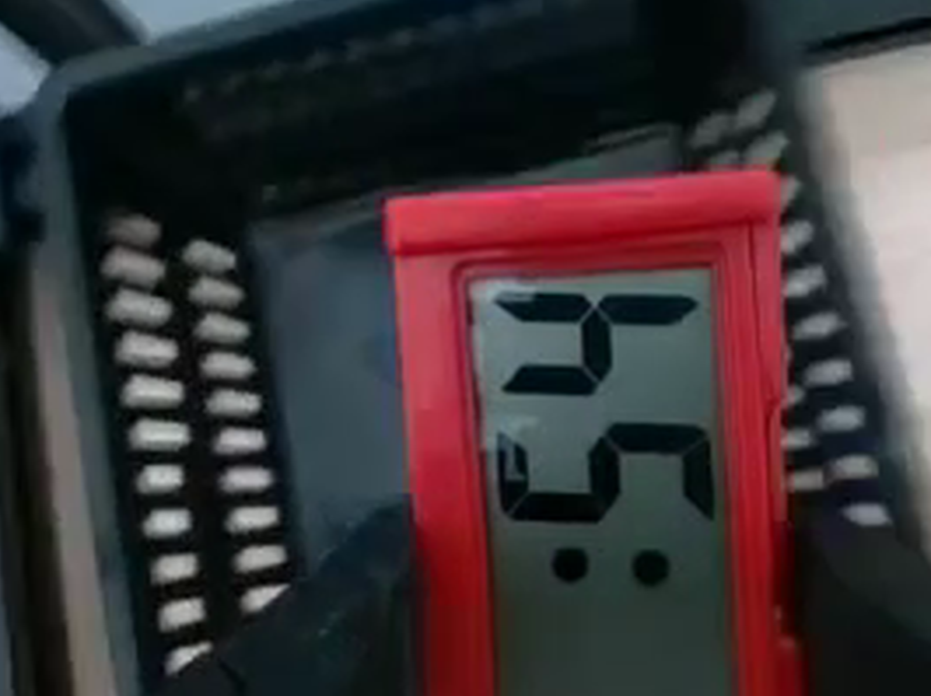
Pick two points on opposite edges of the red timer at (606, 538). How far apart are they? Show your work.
True span ≈ 3.1 cm
Edges: (420, 550), (784, 527)
Span in pixels = √((784 − 420)² + (550 − 527)²) = 365 px
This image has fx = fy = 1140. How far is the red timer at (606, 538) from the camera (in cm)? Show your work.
Depth = focal length × true span / span in pixels = 1140 × 3.1 / 365 = 9.7 cm
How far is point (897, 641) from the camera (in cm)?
8.0
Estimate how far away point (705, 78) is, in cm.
18.4
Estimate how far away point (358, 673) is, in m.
0.073
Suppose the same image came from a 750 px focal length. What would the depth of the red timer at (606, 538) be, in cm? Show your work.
Depth = focal length × true span / span in pixels = 750 × 3.1 / 365 = 6.4 cm
